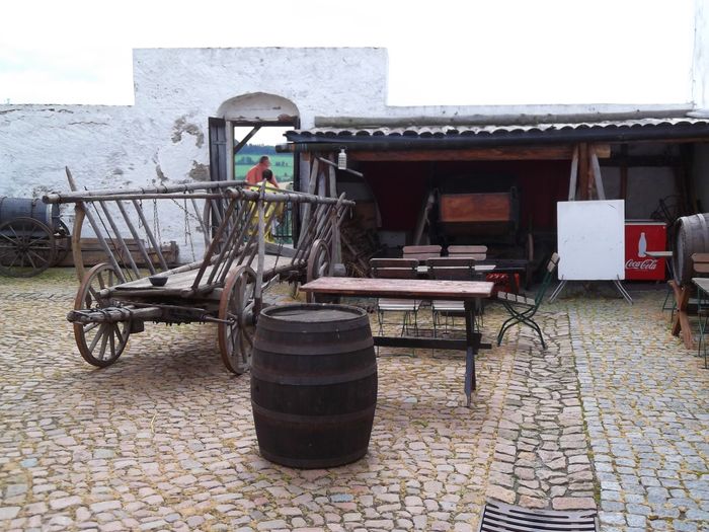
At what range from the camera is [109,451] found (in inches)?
180

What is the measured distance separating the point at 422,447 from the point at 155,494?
1.68 metres

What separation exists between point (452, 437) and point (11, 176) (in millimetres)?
12193

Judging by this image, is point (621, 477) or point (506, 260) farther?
point (506, 260)

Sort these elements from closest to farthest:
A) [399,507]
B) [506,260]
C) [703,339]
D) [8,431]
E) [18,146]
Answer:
[399,507]
[8,431]
[703,339]
[506,260]
[18,146]

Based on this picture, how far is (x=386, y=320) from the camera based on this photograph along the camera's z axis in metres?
9.28

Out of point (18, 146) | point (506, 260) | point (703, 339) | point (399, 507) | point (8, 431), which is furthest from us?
point (18, 146)

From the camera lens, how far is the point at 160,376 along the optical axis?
255 inches

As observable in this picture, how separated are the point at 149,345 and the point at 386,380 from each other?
2844 millimetres

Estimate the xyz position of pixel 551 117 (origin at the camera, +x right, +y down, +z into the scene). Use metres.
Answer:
(3.45, -2.60, 12.97)

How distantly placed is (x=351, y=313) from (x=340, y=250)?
6.64 m

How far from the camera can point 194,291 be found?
620cm

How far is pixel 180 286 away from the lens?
6.48m

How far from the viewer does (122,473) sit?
4230 mm

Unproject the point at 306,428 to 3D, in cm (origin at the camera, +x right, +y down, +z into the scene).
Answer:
(-27, 92, 420)

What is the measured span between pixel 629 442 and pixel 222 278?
3621 millimetres

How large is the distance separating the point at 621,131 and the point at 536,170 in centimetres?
300

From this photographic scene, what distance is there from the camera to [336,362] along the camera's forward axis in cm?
422

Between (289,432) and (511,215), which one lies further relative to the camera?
(511,215)

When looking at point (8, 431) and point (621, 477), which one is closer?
point (621, 477)

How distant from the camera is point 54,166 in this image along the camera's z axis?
1420 centimetres

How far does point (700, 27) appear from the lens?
12930 mm

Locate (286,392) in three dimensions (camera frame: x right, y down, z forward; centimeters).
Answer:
(-39, 72, 421)
